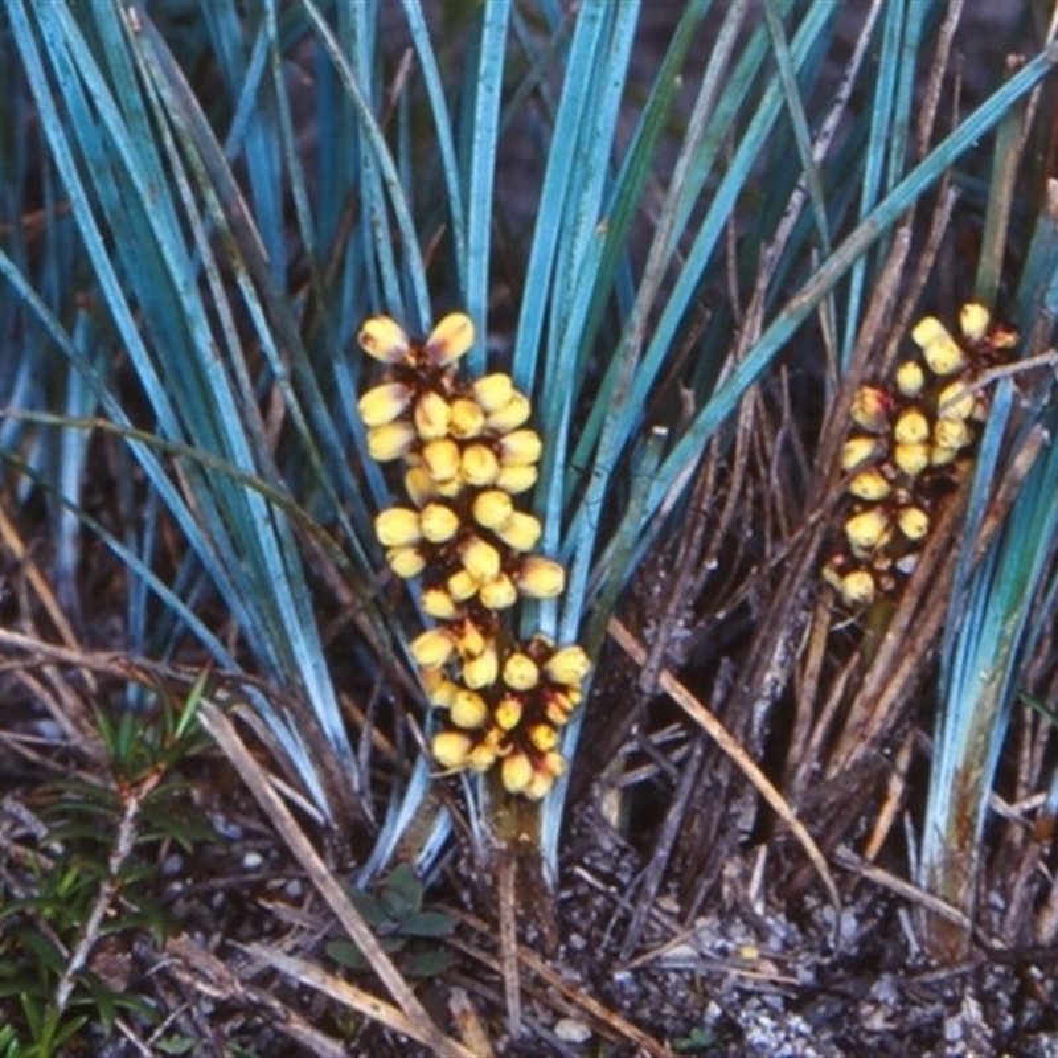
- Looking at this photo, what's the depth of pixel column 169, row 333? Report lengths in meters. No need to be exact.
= 0.44
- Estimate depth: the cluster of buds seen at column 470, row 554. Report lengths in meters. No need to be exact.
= 0.42
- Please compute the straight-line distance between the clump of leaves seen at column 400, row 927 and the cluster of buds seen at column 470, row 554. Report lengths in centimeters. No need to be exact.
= 7
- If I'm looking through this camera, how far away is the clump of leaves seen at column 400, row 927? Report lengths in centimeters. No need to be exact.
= 46
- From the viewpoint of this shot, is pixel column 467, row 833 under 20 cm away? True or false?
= False
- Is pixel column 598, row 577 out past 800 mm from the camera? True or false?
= False
